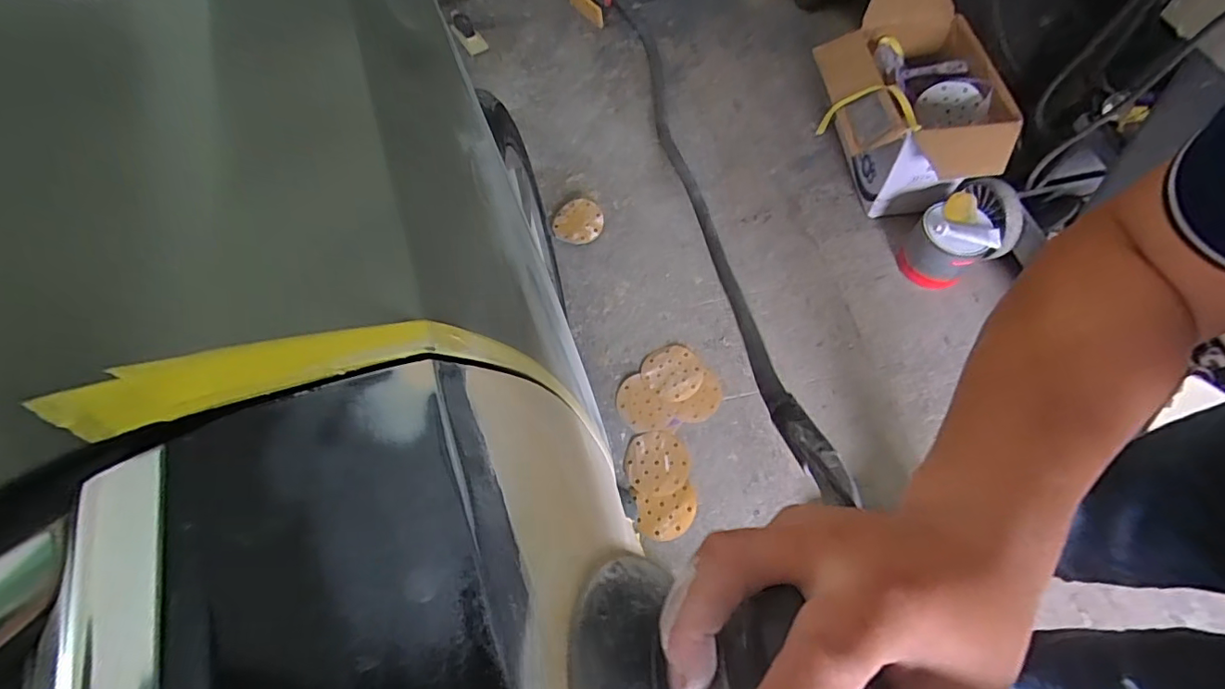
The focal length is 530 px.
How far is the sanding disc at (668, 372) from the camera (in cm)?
131.1
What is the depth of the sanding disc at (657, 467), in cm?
121.5
